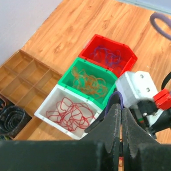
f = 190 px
Comparing how far the point at (114, 60) and the point at (33, 144) are from the camera, the nearer is the point at (33, 144).
The distance from the camera to the point at (161, 102) comes out to 21 centimetres.
The scene depth at the point at (42, 5) is 89 centimetres.
The image puts the point at (46, 84) at a depth of 75 centimetres.
